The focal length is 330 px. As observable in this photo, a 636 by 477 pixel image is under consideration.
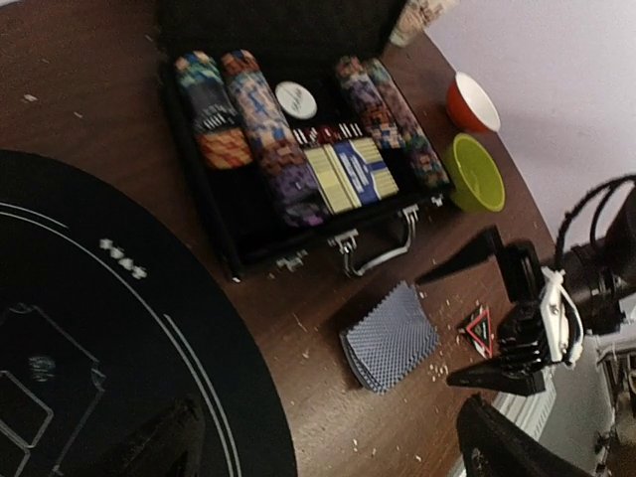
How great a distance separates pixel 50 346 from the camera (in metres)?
0.161

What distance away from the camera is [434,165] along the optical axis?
36.4 centimetres

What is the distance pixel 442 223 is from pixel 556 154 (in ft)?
1.378

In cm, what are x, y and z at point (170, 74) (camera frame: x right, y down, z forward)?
(-13.2, -14.6, 23.4)

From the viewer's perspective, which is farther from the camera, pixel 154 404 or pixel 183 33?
pixel 183 33

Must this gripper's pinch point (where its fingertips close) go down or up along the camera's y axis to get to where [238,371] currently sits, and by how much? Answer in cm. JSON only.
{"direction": "down", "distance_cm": 3.7}

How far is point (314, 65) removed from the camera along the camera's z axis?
1.114 feet

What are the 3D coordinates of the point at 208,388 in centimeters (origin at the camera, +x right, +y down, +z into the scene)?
(-8.4, 9.8, 21.1)

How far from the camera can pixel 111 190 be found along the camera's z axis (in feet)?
0.700

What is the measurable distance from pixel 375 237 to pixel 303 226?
106mm

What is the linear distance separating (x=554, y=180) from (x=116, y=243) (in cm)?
77.2

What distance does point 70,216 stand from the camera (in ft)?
0.627

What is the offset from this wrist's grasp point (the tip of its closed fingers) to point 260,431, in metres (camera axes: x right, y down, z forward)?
(-0.050, 0.084, 0.125)

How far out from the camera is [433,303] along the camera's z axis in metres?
0.355

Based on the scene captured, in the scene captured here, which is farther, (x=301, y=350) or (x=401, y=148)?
(x=401, y=148)

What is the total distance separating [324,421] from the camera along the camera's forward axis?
0.816 ft

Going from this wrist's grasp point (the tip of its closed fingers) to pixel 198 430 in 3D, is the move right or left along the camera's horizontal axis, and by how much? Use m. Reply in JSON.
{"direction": "left", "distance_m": 0.042}

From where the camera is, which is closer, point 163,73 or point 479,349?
point 163,73

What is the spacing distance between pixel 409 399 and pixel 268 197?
23.2 centimetres

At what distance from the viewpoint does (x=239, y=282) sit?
250mm

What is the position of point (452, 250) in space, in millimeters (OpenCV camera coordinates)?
(158, 4, 403)

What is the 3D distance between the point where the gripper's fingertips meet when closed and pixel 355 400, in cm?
19.5

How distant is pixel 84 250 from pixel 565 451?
770 millimetres

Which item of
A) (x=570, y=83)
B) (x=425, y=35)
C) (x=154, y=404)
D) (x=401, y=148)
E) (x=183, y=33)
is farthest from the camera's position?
(x=425, y=35)

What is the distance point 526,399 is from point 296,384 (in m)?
0.375

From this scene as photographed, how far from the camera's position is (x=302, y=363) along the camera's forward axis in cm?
25.6

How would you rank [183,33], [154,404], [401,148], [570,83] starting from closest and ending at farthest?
[154,404] → [183,33] → [401,148] → [570,83]
